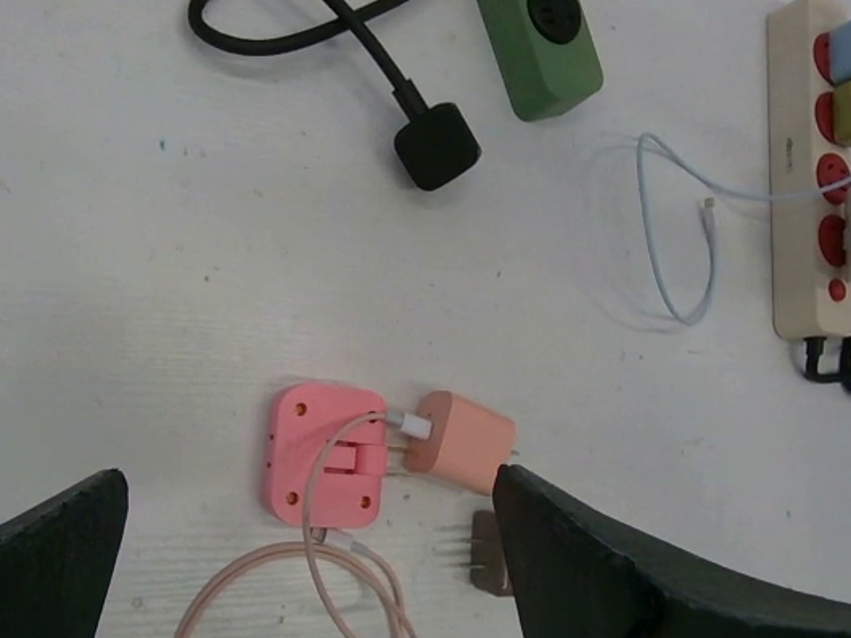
Would the gripper still be short of the beige adapter after advancing 20 cm in the direction it points? True or false?
Answer:
false
Would the gripper still be short of the green socket strip after advancing 20 cm in the direction it points? True or false?
Answer:
true
Whether the green socket strip is to the gripper's right. True or false?
Answer:
true
How far does the beige adapter sit to either side of the jaws? Answer in cm.
Answer:
right 6.8 cm
